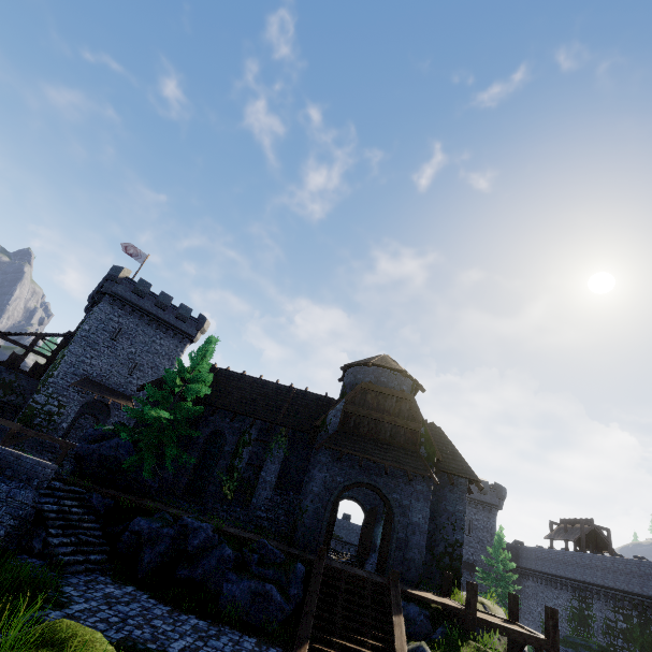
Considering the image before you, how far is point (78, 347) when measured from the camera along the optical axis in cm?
3313

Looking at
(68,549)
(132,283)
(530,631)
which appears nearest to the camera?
(68,549)

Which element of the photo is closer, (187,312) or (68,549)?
(68,549)

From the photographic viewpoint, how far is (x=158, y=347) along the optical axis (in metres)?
38.1

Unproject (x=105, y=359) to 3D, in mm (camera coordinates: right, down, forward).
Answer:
(-22111, 3527, 34477)

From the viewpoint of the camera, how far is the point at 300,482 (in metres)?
20.2

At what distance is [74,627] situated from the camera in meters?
5.17

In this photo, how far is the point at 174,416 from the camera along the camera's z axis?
19.8m

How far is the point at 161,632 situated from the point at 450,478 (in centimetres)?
1617

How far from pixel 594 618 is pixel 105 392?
52.4m

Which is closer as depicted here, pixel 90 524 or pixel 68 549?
pixel 68 549

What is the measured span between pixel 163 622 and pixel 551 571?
157ft

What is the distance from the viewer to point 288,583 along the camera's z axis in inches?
472

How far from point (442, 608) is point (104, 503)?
15616 mm

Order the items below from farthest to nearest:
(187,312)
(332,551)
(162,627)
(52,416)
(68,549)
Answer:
(187,312) → (52,416) → (332,551) → (68,549) → (162,627)

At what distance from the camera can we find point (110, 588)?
34.1 feet

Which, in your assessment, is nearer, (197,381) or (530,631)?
(530,631)

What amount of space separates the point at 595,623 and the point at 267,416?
38.9 metres

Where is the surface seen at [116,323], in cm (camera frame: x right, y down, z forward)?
(-2175, -4, 3575)

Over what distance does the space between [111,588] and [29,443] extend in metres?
26.4

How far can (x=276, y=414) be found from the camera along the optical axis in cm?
2220

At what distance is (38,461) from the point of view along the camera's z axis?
12.3 m

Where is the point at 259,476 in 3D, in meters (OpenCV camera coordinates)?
(-3.97, 9.12, 20.41)
